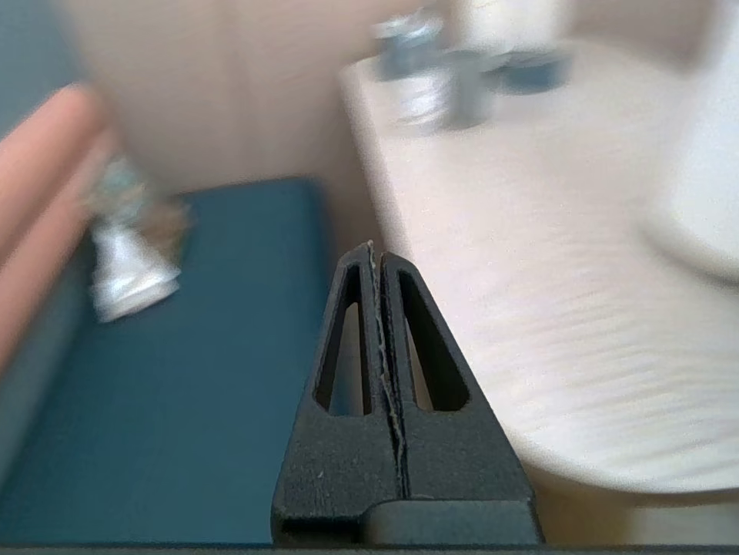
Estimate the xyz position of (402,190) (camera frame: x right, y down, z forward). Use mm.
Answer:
(44, -119, 700)

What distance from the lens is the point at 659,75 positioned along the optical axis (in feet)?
3.361

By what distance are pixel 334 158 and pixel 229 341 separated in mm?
751

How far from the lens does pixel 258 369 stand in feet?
2.771

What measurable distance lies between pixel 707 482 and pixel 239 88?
126.4cm

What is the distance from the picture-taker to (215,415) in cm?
77.0

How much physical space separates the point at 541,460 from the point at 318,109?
3.904ft

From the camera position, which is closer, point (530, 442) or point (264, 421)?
point (530, 442)

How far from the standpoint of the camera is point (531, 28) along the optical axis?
1027mm

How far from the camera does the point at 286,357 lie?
866 mm

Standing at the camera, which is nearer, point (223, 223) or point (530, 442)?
point (530, 442)

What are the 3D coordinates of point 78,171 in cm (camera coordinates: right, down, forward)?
(-58.5, -21.3, 95.7)

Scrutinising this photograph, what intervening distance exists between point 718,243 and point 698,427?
0.205 m

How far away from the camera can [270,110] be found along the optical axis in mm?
1345

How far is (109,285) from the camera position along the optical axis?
96.1 cm

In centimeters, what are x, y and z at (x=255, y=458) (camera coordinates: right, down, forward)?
(-16.5, 26.1, 70.9)

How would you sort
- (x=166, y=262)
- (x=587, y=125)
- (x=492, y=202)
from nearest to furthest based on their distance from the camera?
(x=492, y=202), (x=587, y=125), (x=166, y=262)

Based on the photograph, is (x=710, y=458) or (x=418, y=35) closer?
(x=710, y=458)

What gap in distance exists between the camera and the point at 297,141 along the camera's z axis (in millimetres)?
1415

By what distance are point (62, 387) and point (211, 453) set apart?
1.077 ft

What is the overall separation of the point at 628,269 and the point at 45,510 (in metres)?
0.801

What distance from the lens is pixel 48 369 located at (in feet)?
2.746

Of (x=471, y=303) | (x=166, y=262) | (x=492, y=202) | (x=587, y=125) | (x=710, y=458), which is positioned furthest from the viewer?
(x=166, y=262)
